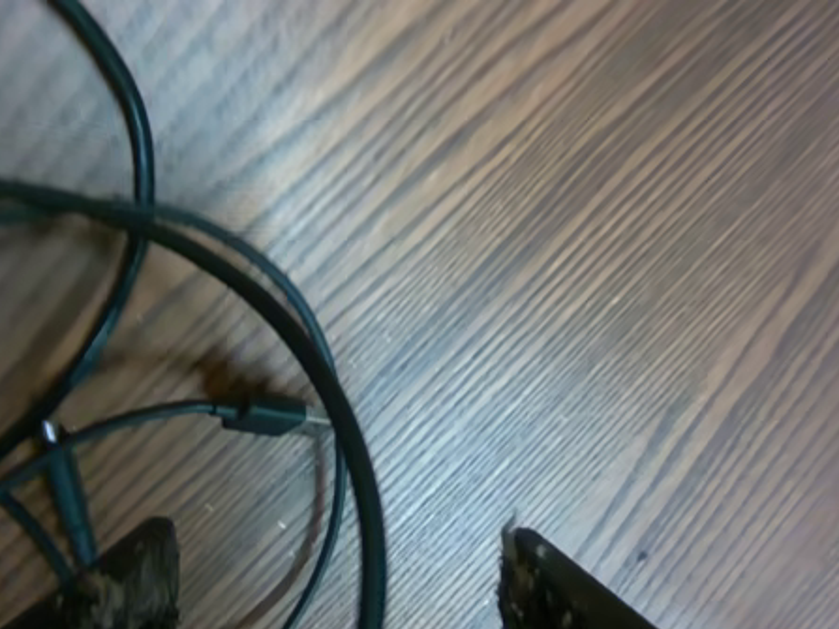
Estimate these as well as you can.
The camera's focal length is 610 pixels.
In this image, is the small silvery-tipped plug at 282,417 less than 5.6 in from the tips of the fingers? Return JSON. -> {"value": true}
